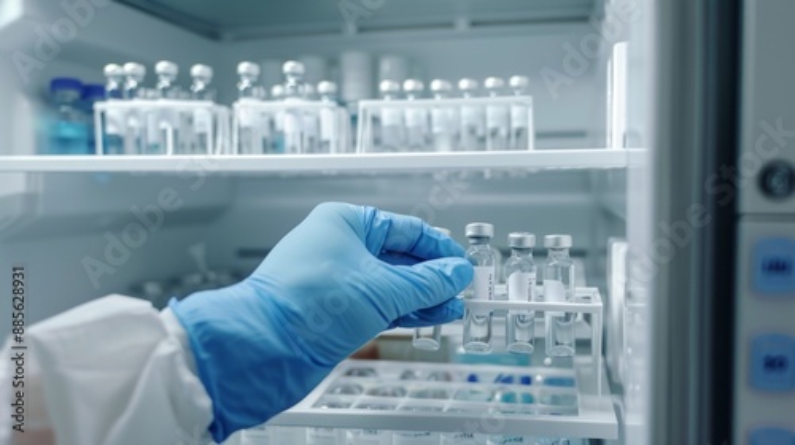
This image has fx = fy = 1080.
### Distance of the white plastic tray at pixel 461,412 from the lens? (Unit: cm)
Approximately 71.2 centimeters.

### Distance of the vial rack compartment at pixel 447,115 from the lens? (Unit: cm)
Approximately 82.2 centimeters.

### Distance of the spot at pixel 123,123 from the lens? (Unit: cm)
Approximately 82.2 centimeters.

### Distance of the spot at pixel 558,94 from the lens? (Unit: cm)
Approximately 97.7 centimeters.

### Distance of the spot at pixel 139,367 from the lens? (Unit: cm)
Approximately 60.3 centimeters.

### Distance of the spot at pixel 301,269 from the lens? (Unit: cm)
Approximately 65.0 centimeters.

